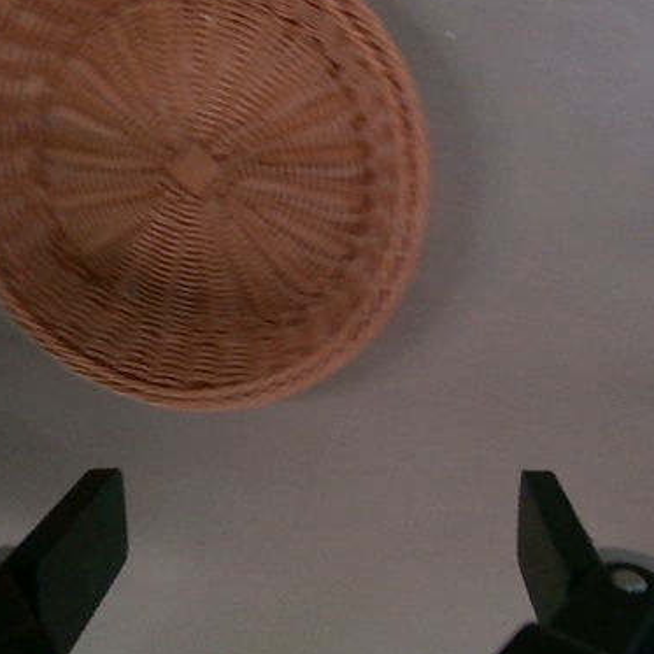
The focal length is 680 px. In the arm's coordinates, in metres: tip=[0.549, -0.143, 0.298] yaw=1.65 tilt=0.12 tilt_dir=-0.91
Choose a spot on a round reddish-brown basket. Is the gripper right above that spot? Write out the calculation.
Round reddish-brown basket: at (184, 149)
Where the gripper would land: (395, 260)
Offset right in the image: about -0.137 m
Offset up in the image: about 0.060 m
Image right, in the arm's axes = (cos(yaw), sin(yaw)) = (cos(1.65), sin(1.65)) = (-0.079, 0.997)
Image up, in the arm's axes = (-sin(yaw), cos(yaw)) = (-0.997, -0.079)
Move = offset right * image right + offset up * image up = -0.137 * (-0.079, 0.997) + 0.060 * (-0.997, -0.079) = (-0.049, -0.141) m
Target = tip + move = (0.549, -0.143) + (-0.049, -0.141) = (0.500, -0.284) m
Length of the move = sqrt((-0.049)^2 + (-0.141)^2) = 0.149 m
Lined up (within 0.02 m)? 0.149 >= 0.02, so no
